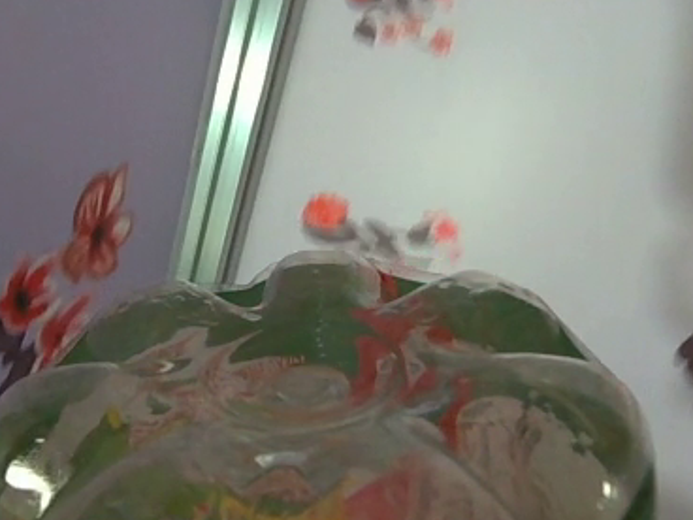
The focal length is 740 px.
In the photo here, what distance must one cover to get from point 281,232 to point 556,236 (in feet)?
0.575

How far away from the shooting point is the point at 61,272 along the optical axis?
37.9 cm

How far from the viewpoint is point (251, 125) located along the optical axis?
45.1cm

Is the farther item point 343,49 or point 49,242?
point 343,49

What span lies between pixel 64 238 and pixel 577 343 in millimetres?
301

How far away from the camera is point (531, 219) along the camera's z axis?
1.446ft

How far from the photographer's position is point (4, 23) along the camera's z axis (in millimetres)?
280

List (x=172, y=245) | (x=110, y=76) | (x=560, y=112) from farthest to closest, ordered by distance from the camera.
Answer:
(x=172, y=245)
(x=560, y=112)
(x=110, y=76)

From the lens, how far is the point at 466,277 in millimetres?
463

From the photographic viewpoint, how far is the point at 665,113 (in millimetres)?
403

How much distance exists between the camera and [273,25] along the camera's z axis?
42.8cm

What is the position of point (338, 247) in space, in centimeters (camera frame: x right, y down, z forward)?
(-0.6, -0.8, 48.5)

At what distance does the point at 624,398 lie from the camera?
45.1 cm

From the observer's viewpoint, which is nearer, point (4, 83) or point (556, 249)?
point (4, 83)

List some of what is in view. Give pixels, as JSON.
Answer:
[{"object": "clear bottle", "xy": [311, 477]}]

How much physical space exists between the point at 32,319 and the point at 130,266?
0.083 meters

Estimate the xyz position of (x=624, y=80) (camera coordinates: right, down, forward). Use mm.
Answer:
(148, -96, 405)
